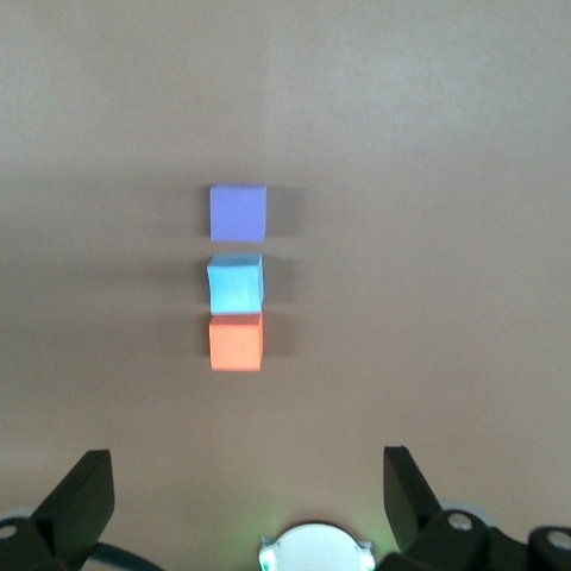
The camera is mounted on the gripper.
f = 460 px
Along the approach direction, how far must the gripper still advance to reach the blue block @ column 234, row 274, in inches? about 16 inches
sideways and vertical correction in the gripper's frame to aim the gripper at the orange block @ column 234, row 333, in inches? 2 inches to the left, then 2 inches down
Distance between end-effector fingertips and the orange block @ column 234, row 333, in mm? about 419 millimetres
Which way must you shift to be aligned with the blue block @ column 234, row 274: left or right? left
